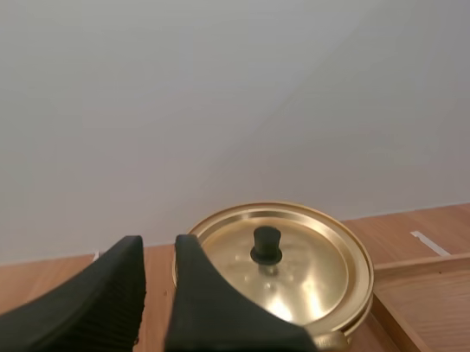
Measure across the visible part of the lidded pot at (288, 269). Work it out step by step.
Actual size ~ 16.6 cm
Edges: (224, 209), (368, 313)
Size in pixels = sqrt((368 - 224)**2 + (313 - 209)**2) = 178 px
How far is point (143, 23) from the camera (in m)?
0.411
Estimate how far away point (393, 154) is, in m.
0.486
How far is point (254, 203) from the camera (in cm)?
36.8
